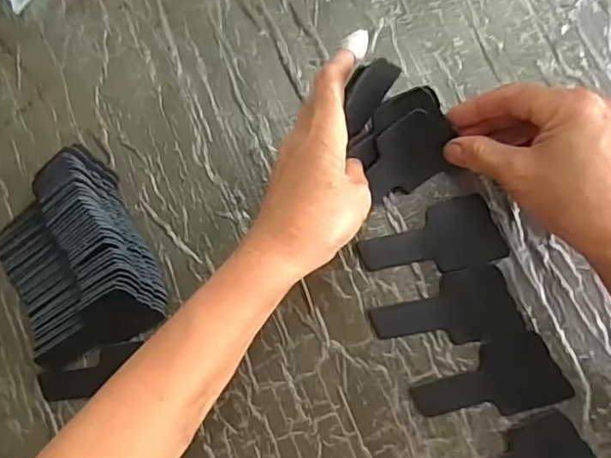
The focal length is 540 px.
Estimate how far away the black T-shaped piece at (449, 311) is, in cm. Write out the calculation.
Opposite edges: (371, 326), (513, 298)
Physical span ~ 9.6 cm
Span in the image = sqrt((513 - 371)**2 + (326 - 298)**2) = 145 px
Depth = focal length * physical span / span in the image = 540 * 9.6 / 145 = 35.8 cm
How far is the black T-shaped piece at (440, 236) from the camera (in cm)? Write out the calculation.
Opposite edges: (360, 262), (496, 223)
Physical span ~ 9.5 cm
Span in the image = sqrt((496 - 360)**2 + (262 - 223)**2) = 141 px
Depth = focal length * physical span / span in the image = 540 * 9.5 / 141 = 36.4 cm
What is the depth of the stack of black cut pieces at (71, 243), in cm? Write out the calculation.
Opposite edges: (53, 156), (128, 341)
Physical span ~ 14.4 cm
Span in the image = sqrt((128 - 53)**2 + (341 - 156)**2) = 200 px
Depth = focal length * physical span / span in the image = 540 * 14.4 / 200 = 38.9 cm
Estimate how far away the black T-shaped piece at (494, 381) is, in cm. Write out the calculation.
Opposite edges: (413, 402), (558, 364)
Physical span ~ 9.6 cm
Span in the image = sqrt((558 - 413)**2 + (402 - 364)**2) = 150 px
Depth = focal length * physical span / span in the image = 540 * 9.6 / 150 = 34.6 cm
